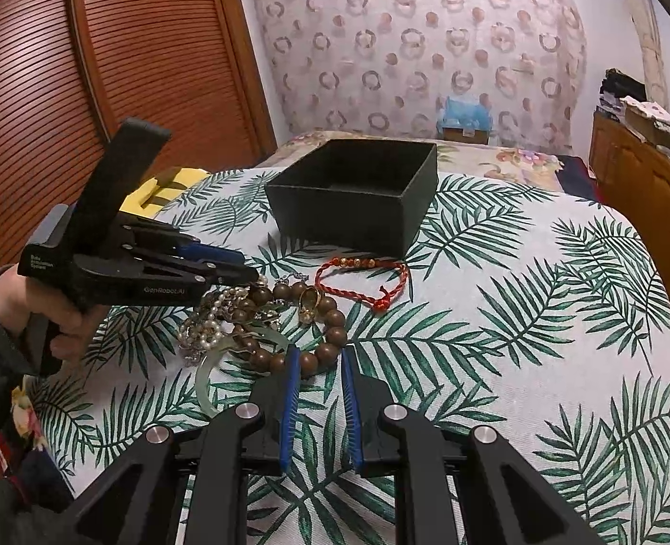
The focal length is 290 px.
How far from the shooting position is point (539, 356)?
0.144 m

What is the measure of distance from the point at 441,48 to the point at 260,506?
2.190 metres

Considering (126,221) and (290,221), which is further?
(290,221)

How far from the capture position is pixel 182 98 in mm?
875

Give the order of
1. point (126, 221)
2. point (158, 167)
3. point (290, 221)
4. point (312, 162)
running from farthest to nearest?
1. point (158, 167)
2. point (312, 162)
3. point (290, 221)
4. point (126, 221)

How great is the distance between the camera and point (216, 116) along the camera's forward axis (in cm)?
106.3

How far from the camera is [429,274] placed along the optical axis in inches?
8.44

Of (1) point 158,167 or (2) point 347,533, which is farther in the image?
(1) point 158,167

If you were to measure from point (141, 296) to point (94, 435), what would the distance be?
131mm

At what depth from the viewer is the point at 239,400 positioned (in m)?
0.160

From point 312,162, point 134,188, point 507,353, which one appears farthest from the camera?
point 312,162

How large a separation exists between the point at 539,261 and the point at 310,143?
131.5 cm

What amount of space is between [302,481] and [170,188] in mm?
781

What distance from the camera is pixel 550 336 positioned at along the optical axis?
5.98 inches

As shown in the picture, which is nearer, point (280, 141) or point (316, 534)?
point (316, 534)

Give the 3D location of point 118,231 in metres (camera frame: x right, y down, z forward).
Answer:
(-0.149, -0.030, 0.162)

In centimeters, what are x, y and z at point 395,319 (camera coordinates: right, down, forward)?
(4.0, 3.1, 18.9)

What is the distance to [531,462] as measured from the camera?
0.101 m

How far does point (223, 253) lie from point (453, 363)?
0.629ft

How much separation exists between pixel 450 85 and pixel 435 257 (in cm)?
197.6

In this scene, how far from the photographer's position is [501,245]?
0.224 metres

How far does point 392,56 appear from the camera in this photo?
157.3 centimetres

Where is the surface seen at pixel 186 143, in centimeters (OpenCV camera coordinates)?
(-56.9, -50.7, 95.6)
